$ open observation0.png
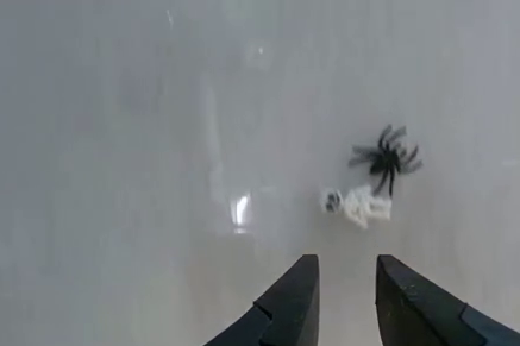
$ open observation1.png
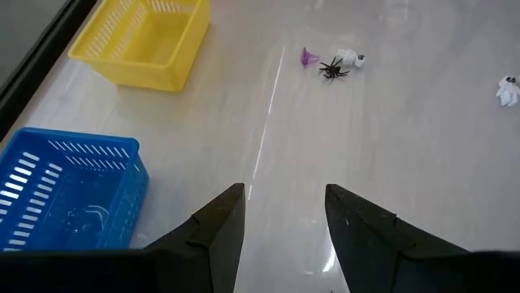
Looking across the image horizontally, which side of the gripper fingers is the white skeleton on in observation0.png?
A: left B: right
B

